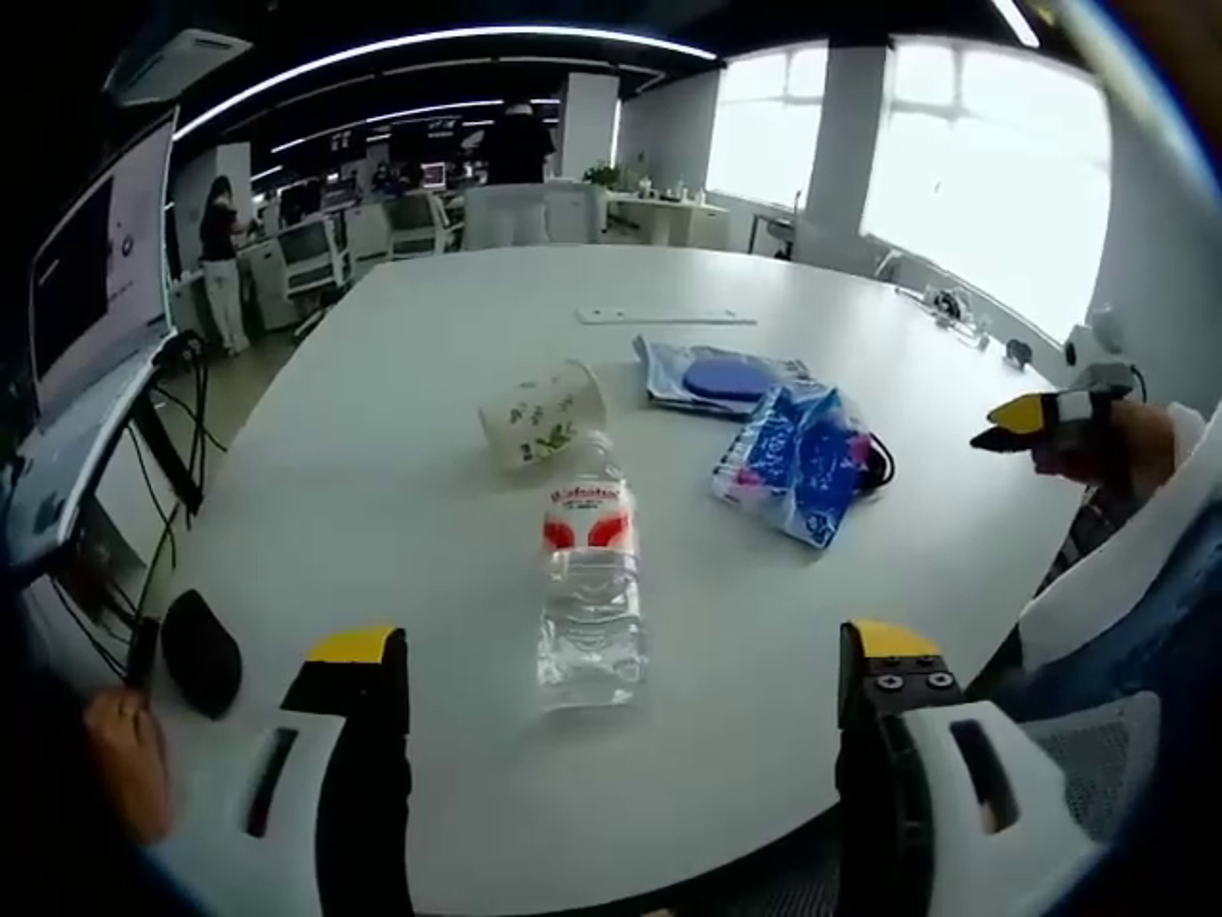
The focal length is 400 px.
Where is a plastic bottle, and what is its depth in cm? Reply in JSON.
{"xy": [592, 631], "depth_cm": 17.3}
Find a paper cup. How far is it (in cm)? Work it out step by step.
Pixel: (541, 415)
Endpoints: (490, 442), (599, 387)
Apparent size = √((599 − 490)² + (442 − 387)²) = 122 px
Actual size ≈ 8.8 cm
Depth = focal length × actual size / apparent size = 400 × 8.8 / 122 = 28.9 cm
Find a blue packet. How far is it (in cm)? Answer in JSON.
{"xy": [795, 459], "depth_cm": 27.6}
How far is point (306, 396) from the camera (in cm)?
36.4
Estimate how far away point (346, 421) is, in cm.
33.4
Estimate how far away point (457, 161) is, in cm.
244.2
